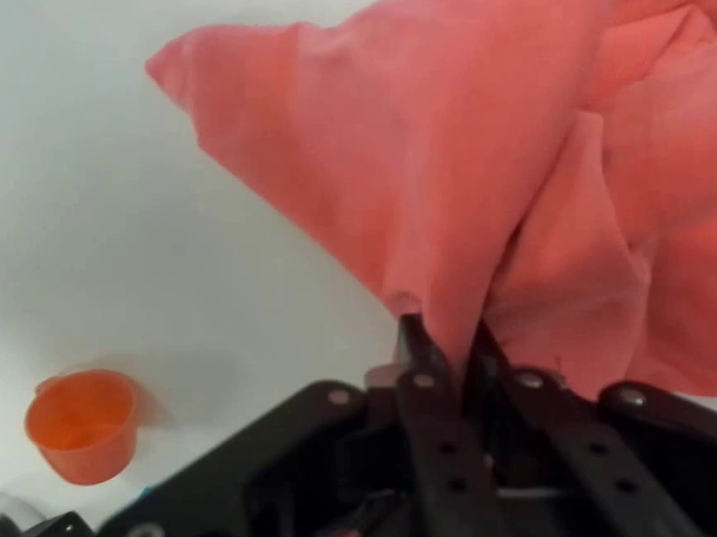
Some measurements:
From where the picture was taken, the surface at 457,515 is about 82 mm away.
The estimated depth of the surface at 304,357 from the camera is 325 mm.
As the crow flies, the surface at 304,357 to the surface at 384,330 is 48 mm.
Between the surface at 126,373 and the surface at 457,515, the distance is 308 mm.
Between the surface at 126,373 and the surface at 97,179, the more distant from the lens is the surface at 126,373.
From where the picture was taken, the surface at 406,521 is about 89 mm away.
